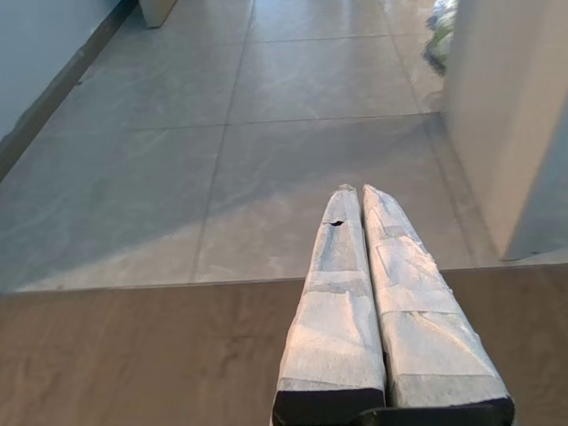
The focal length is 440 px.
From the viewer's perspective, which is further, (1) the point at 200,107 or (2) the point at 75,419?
(1) the point at 200,107

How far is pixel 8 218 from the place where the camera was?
116.6 centimetres

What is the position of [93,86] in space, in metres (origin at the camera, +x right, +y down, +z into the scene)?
(-0.691, -0.460, 1.662)

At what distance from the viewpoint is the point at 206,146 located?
1.32 metres

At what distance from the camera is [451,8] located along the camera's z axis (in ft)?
5.61

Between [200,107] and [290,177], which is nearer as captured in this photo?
[290,177]

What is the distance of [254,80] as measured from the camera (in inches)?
62.97

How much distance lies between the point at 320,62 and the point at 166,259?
102.1 centimetres

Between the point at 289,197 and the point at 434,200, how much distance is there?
366 mm

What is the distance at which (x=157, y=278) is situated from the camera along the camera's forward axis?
96.7 cm

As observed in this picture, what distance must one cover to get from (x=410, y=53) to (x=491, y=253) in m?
1.02

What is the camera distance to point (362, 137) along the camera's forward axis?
4.215ft

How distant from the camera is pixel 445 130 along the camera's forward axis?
1.27 metres

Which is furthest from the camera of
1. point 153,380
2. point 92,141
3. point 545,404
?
point 92,141

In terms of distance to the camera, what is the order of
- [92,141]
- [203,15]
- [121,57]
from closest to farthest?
[92,141] < [121,57] < [203,15]

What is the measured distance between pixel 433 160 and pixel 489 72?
0.30 meters

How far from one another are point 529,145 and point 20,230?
1165 mm

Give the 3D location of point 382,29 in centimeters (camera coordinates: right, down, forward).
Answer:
(42.0, -78.3, 184.3)

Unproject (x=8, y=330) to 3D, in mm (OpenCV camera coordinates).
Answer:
(-551, 237, 915)

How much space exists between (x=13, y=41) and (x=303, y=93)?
2.929ft

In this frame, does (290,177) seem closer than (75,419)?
No

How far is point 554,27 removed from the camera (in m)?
0.66

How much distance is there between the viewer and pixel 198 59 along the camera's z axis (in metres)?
1.77
